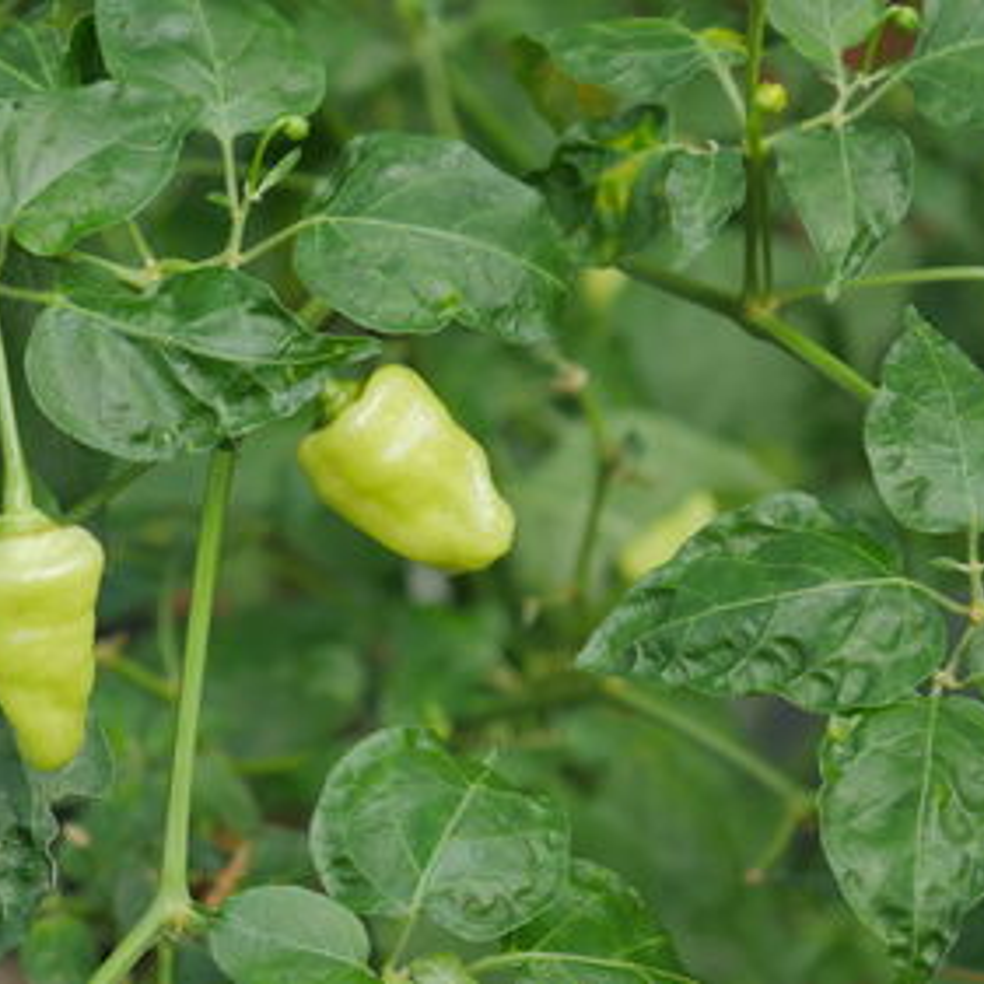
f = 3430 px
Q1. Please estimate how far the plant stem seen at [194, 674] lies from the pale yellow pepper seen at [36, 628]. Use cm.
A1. ~5.9 centimeters.

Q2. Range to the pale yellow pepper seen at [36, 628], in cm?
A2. ~59.9 centimeters.

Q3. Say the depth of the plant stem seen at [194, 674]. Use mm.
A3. ~650 millimeters.

